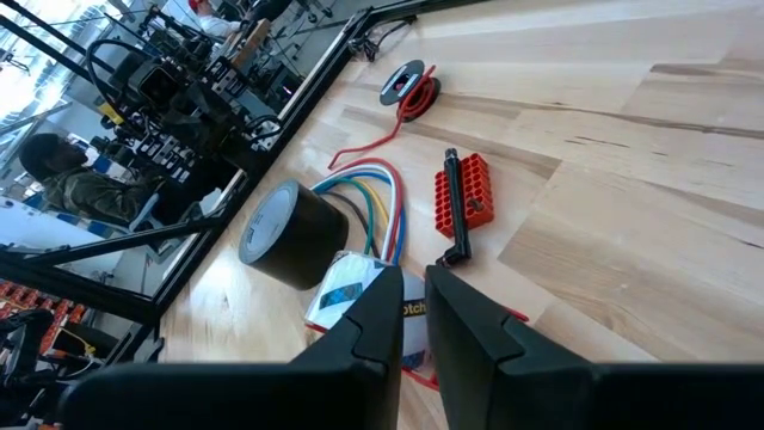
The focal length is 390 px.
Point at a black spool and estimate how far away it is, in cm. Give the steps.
Pixel: (295, 233)
Edge pixels: (269, 275), (319, 197)
Span in pixels = √((319 − 269)² + (275 − 197)²) = 93 px
True span ≈ 9.6 cm
Depth = focal length × true span ÷ span in pixels = 390 × 9.6 ÷ 93 = 40.3 cm
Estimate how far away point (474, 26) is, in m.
0.472
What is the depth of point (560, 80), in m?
0.322
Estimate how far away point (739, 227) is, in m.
0.185
